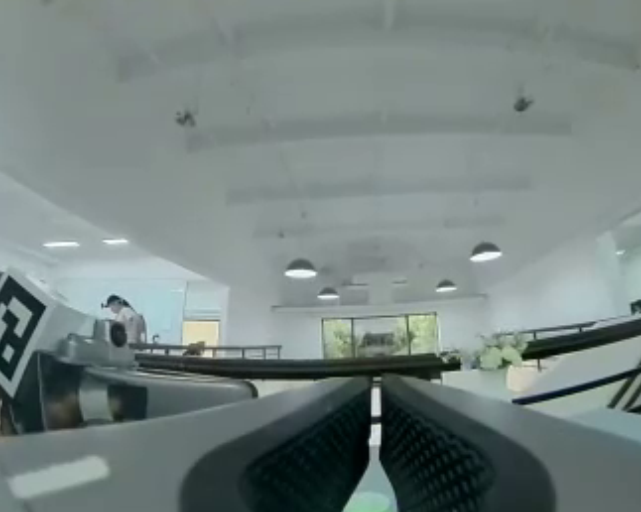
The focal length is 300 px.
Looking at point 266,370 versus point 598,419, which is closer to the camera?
point 598,419

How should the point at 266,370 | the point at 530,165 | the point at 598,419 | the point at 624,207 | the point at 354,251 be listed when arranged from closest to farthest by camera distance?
the point at 598,419 < the point at 266,370 < the point at 624,207 < the point at 530,165 < the point at 354,251

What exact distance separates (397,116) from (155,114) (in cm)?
289.9

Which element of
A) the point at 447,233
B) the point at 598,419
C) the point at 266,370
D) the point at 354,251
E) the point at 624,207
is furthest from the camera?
the point at 354,251

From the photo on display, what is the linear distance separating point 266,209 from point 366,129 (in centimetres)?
245.7

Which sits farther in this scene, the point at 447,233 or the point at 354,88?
the point at 447,233

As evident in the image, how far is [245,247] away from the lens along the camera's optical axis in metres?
6.330

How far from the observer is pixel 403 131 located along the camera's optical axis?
3445mm

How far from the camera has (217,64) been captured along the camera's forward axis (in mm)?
2648

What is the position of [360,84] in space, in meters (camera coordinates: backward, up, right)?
(-2.889, 1.816, 0.374)

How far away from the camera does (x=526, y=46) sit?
2081 mm

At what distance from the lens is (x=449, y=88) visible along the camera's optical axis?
9.206 feet

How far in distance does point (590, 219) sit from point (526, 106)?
233.9cm

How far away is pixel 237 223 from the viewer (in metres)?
5.725

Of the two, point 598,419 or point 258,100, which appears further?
point 258,100

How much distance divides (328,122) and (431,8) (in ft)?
5.837

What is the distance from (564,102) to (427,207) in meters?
2.830

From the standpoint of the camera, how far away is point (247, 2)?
204.8 cm

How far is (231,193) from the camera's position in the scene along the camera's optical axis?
514.1cm

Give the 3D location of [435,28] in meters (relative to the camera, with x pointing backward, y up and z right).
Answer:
(-2.152, 2.047, 0.962)

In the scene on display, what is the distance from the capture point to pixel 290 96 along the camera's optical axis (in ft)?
10.187

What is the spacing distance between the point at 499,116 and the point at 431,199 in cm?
192.0

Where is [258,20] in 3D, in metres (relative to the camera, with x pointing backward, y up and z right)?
(-2.219, 2.014, -0.607)
